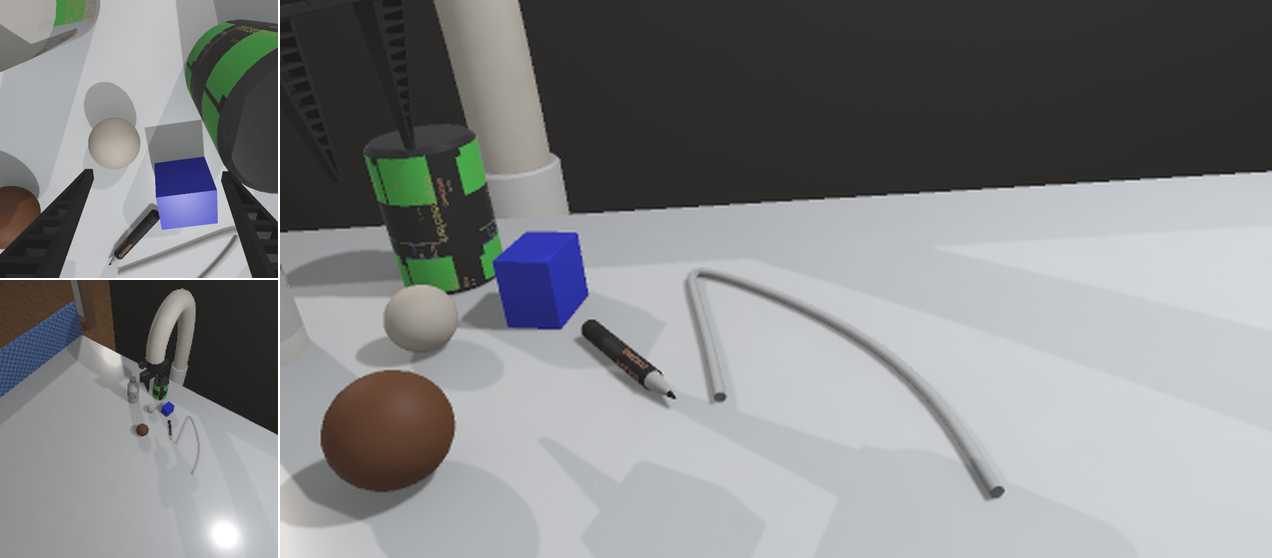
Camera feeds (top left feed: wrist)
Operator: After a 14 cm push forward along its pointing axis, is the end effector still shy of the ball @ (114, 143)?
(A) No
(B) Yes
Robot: A
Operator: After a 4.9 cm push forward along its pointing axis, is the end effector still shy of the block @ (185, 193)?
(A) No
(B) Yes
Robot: B
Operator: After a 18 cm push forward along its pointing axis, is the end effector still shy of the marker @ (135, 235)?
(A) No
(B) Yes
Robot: A
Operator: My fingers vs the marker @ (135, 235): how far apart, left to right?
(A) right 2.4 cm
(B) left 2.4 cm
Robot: B
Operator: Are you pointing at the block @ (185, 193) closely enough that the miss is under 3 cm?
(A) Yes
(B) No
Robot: B
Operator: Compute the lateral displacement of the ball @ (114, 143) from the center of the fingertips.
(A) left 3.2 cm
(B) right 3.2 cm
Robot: A
